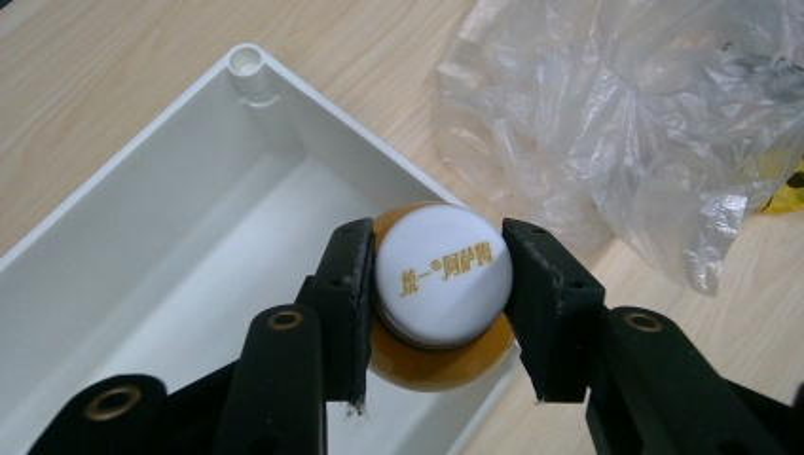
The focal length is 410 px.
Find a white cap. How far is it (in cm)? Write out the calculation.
Position in the image: (444, 270)
Endpoints: (443, 205), (443, 347)
Size in pixels = 347 - 205 = 142 px
Real size ~ 3.2 cm
Depth = focal length * real size / size in pixels = 410 * 3.2 / 142 = 9.2 cm
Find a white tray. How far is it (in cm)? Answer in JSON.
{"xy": [179, 245], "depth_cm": 25.5}
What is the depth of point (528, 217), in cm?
25.8
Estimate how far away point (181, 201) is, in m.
0.24
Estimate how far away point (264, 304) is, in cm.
24.8
